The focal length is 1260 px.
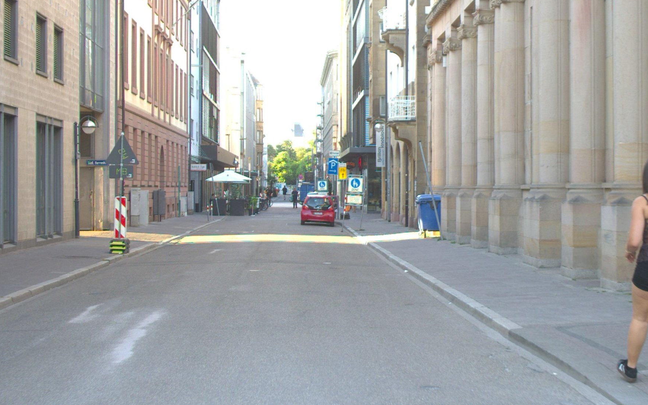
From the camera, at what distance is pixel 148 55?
175ft

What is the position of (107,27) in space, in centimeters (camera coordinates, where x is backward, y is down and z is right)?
(-4337, -596, -741)

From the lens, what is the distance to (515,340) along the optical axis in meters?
12.6

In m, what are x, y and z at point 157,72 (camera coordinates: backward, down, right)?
(-56.32, -5.75, -7.40)

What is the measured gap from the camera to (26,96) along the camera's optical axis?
1184 inches

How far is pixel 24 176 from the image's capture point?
99.8ft

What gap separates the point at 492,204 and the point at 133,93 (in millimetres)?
20469

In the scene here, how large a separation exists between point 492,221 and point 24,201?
37.6ft

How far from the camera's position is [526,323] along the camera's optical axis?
1348 centimetres

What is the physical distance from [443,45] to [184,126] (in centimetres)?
2319

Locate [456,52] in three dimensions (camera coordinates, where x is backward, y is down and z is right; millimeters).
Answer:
(-40925, -4812, 4291)

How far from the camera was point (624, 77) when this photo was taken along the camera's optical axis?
66.6ft

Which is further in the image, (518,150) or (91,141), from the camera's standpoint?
(91,141)

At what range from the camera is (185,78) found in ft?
228

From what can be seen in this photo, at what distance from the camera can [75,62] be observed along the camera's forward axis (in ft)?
120

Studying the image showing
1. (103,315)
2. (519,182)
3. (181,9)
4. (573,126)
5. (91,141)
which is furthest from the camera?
(181,9)

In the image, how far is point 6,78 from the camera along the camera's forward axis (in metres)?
28.0

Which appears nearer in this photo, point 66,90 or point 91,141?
point 66,90

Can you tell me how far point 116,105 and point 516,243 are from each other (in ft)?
70.5

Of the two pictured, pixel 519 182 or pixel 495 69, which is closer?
pixel 519 182

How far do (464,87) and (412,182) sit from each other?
21.8m

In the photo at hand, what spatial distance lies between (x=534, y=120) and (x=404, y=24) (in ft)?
109

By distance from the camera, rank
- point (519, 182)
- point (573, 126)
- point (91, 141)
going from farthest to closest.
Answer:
1. point (91, 141)
2. point (519, 182)
3. point (573, 126)
